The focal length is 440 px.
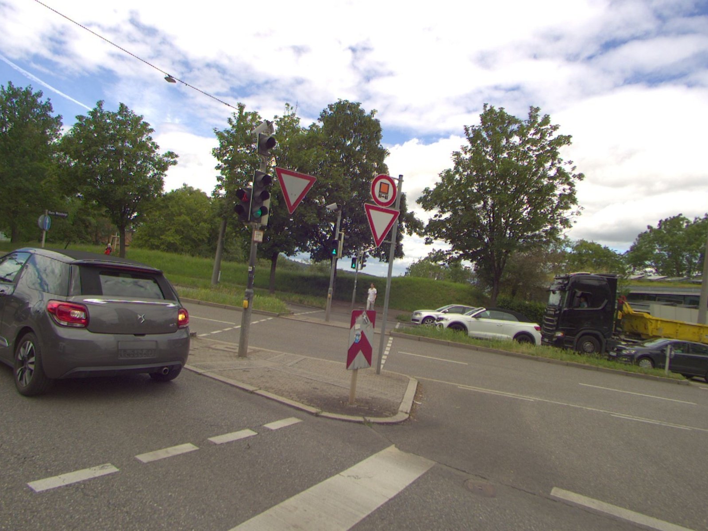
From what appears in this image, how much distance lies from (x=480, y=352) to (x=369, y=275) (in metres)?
22.0

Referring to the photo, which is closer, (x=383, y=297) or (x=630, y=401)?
(x=630, y=401)

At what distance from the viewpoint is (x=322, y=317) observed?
63.8 ft

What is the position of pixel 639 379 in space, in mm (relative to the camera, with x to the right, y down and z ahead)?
(9485, 3644, 14708)

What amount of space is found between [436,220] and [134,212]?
1911cm

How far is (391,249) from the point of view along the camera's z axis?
29.7m

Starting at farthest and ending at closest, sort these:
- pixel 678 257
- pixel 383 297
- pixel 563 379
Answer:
pixel 678 257 > pixel 383 297 > pixel 563 379

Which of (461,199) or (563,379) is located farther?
(461,199)

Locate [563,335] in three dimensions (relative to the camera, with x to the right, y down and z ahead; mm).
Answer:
(9474, 3046, 20005)

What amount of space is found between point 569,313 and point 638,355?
11.3 ft

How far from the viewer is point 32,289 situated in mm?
4428

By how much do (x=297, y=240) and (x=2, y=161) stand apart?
97.7 feet

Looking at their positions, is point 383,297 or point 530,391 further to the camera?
point 383,297

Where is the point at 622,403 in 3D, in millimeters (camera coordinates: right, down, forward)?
(6251, 3098, 10275)

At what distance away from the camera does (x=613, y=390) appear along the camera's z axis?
38.7 feet

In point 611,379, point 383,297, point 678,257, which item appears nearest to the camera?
point 611,379

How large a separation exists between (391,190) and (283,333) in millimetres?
5797

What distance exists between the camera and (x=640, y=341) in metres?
20.3

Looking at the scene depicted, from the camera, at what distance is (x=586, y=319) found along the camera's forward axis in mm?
19929

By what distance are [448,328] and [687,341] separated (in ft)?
36.4

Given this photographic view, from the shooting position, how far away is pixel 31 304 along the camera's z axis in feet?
14.5

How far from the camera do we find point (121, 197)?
2404 cm

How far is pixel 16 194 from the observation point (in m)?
35.9
